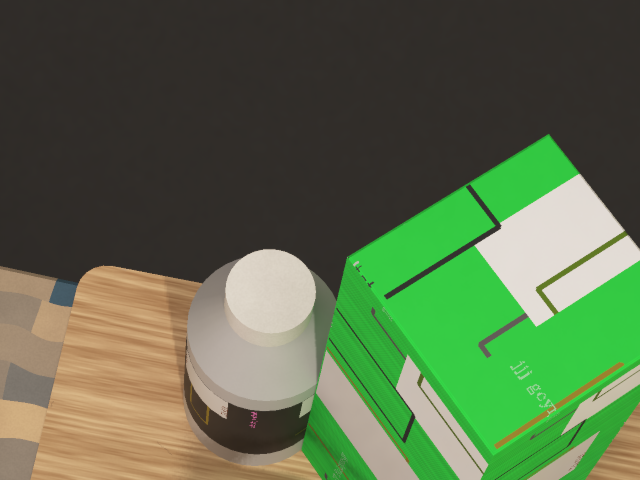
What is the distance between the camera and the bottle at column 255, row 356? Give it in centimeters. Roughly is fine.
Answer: approximately 68 centimeters
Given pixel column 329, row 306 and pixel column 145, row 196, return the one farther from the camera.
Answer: pixel column 145, row 196
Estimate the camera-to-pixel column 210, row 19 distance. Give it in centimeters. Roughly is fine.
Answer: approximately 159 centimeters
